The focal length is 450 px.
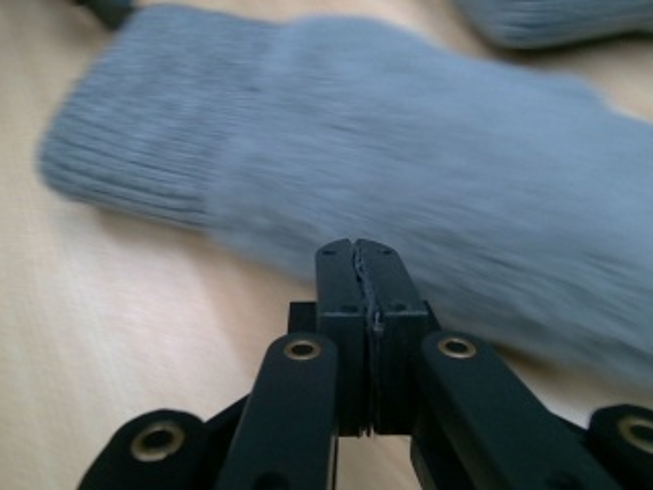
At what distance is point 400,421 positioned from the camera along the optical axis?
7.7 cm

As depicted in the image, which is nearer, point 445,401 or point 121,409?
point 445,401

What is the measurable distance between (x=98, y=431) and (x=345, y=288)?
9.4 centimetres

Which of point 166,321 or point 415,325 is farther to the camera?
point 166,321

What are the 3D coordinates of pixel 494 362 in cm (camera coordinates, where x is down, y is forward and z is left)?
(1.8, 6.7, -2.5)

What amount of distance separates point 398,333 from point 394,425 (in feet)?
0.053

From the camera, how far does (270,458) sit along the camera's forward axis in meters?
0.050

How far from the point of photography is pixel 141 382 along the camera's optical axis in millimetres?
135

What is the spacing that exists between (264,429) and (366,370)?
29mm

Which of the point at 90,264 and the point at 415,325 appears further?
the point at 90,264

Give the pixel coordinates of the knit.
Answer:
(454, 192)

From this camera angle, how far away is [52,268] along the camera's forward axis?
15.4 centimetres

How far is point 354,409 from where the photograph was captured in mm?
78

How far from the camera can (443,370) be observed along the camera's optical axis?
0.213ft

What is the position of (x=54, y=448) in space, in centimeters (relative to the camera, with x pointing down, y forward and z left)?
(5.9, 12.6, 7.9)

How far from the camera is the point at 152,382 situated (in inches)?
5.31

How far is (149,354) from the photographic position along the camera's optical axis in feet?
0.457
